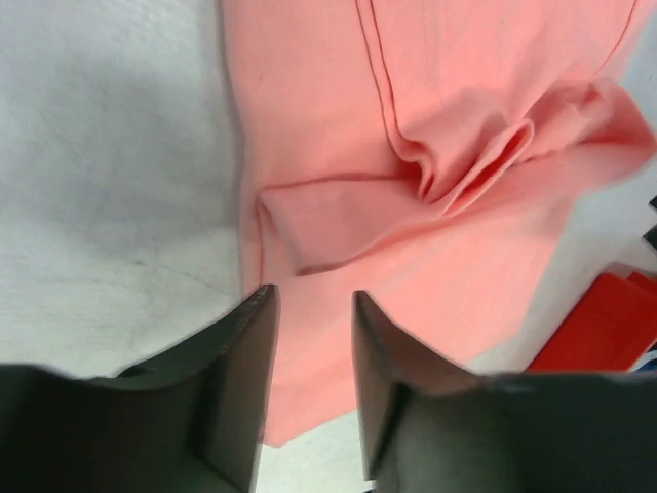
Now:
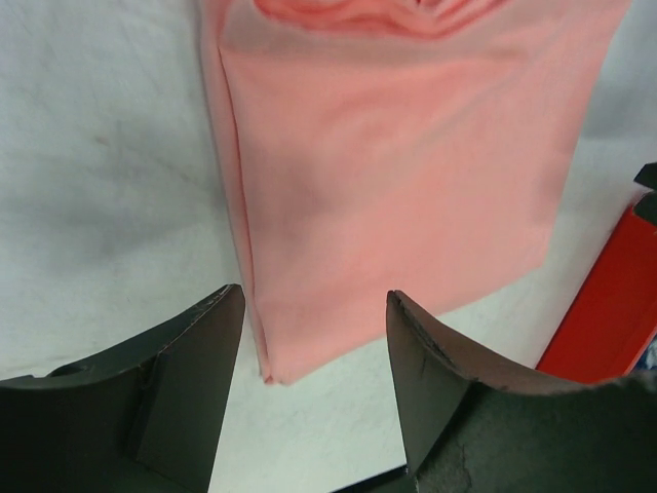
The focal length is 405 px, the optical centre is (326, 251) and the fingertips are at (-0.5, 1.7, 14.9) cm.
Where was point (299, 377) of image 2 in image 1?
[289, 440]
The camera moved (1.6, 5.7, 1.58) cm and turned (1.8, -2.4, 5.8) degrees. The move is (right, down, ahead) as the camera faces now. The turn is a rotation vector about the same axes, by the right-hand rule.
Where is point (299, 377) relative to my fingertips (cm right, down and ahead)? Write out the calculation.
Same point in image 1: (289, 440)
Lens distortion: small
Corrected for the turn = (289, 440) rotated by (-1.8, 2.4, -5.8) degrees = (326, 457)
Parallax in y = 457 - 377 = 80 px
Pixels from centre = 457 - 251 = 206 px
Depth = (focal length * move down - pixels from centre * move ahead) / parallax = (405 * 5.7 - 206 * 1.58) / 80 = (2308.5 - 325.48) / 80 = 1983.02 / 80 = 24.8 cm
Right of the camera = (x - centre x) * depth / focal length = (299 - 326) * 24.8 / 405 = -1.7 cm
Down from the camera = (y - centre y) * depth / focal length = (377 - 251) * 24.8 / 405 = 7.7 cm
Offset = (right, down, depth) - fingertips = (-1.7, 7.7, 24.8) - (-0.5, 1.7, 14.9) = (-1.2, 6.0, 9.9) cm
Is that point where the fingertips would close? no
